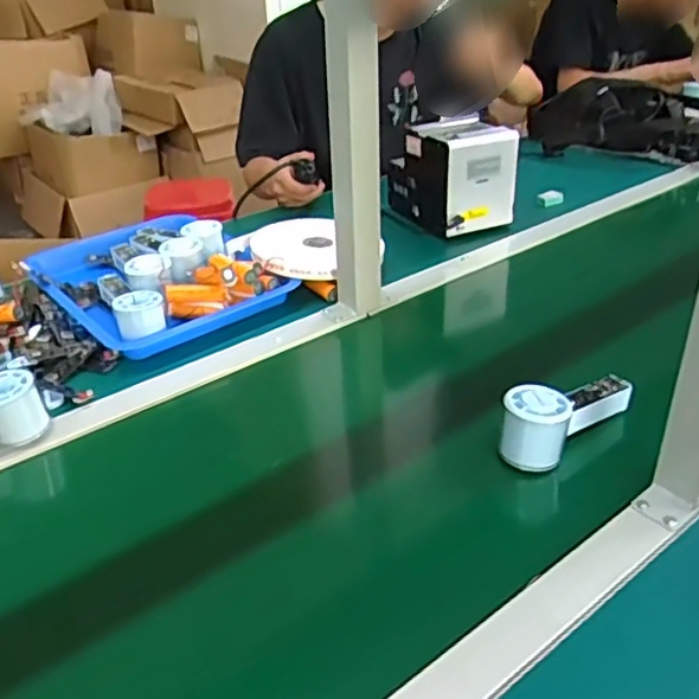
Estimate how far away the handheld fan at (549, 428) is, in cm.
65.5
